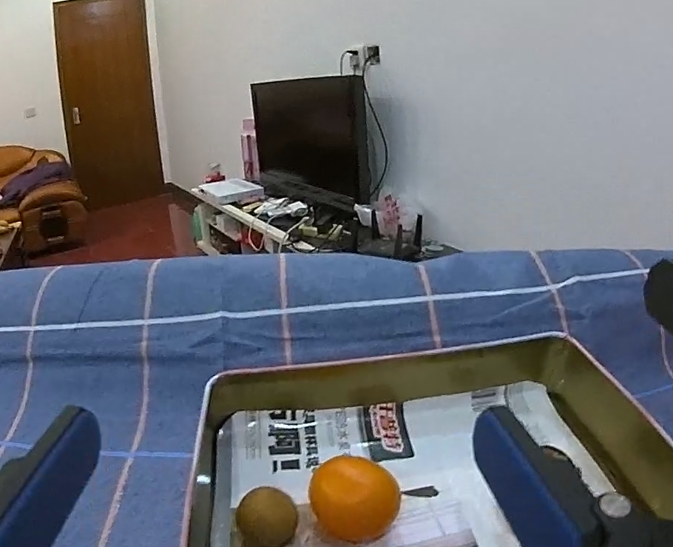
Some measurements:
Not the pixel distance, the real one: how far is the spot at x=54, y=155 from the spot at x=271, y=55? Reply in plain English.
The real-world distance between the spot at x=54, y=155 and the spot at x=271, y=55 is approximately 7.4ft.

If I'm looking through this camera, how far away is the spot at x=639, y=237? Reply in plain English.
From where the picture was taken, the spot at x=639, y=237 is about 3.0ft away.

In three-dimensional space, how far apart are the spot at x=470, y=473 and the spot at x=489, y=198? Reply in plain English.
The actual distance between the spot at x=470, y=473 and the spot at x=489, y=198 is close to 3.9ft.

